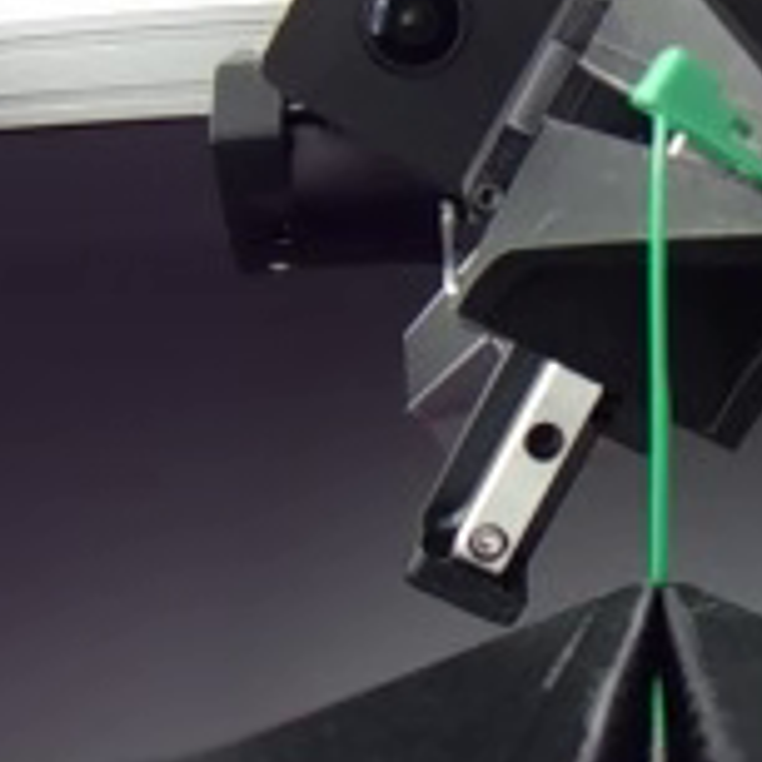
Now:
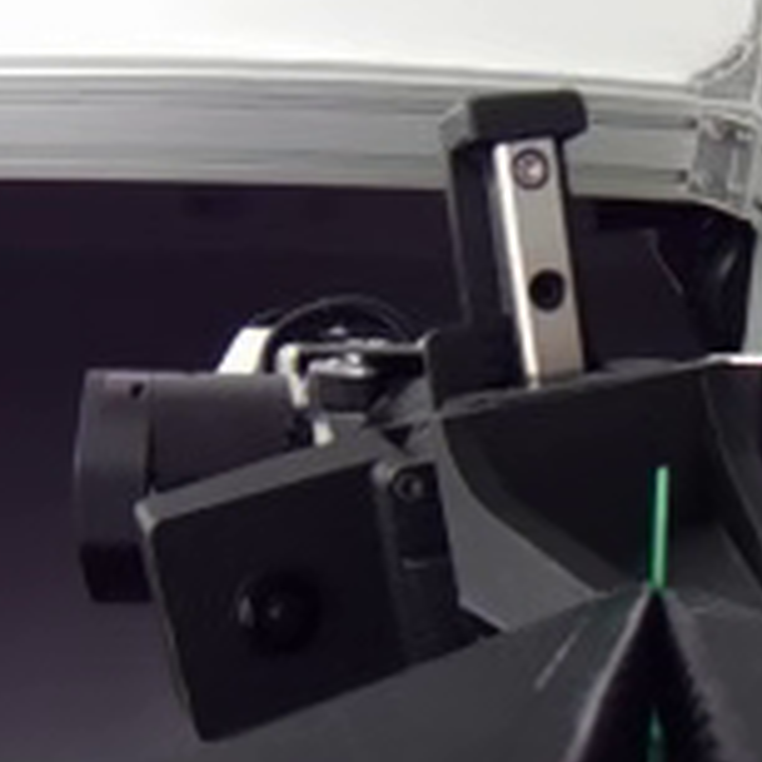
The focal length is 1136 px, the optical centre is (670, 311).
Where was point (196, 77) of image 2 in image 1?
hidden
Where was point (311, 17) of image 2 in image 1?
out of view
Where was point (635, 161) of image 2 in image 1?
out of view
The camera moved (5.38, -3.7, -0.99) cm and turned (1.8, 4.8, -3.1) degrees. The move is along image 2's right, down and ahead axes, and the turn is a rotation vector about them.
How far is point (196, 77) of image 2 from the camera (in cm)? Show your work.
Match in image 1: hidden, so can't triangulate
Depth ≈ 69.5 cm
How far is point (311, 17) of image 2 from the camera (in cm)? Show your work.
Match in image 1: out of view, so can't triangulate
Depth ≈ 73.2 cm
